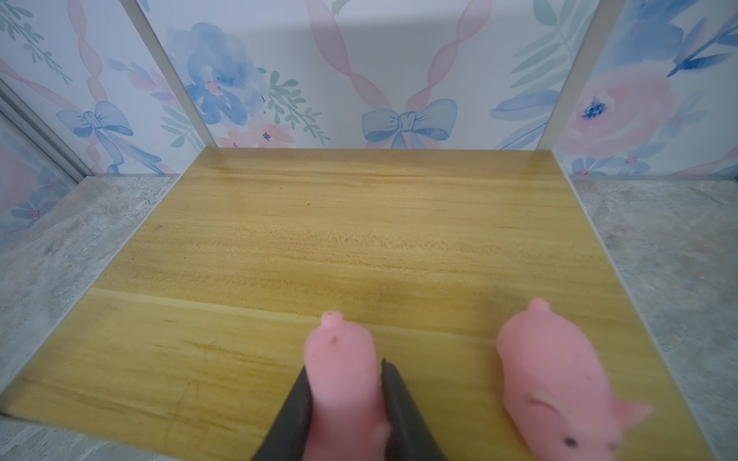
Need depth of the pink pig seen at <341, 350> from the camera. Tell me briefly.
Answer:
Looks like 0.083 m.
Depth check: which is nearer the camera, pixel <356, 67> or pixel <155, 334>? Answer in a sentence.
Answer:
I'd say pixel <155, 334>.
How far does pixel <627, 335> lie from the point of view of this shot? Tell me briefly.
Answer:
Looks like 0.111 m.
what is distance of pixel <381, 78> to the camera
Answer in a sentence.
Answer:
Its depth is about 0.365 m.
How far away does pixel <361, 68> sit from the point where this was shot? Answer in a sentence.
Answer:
I'd say 0.360 m.
